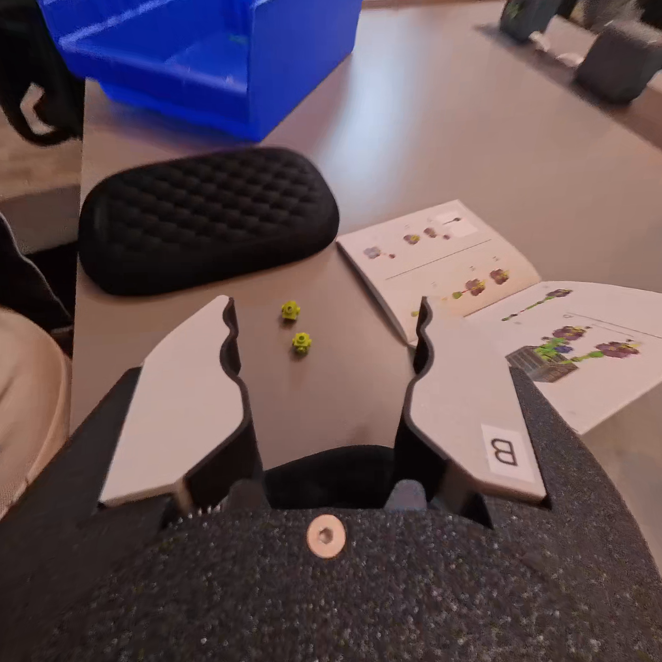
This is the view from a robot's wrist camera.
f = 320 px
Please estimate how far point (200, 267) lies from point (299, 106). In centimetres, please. About 25.5 centimetres.
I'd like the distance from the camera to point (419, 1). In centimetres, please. About 53.1 centimetres.
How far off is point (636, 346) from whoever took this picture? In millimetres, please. About 142 millimetres.
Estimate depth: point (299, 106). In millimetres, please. About 344 millimetres.
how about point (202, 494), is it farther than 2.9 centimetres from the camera Yes.
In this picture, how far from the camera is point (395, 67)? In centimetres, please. About 40.4 centimetres.
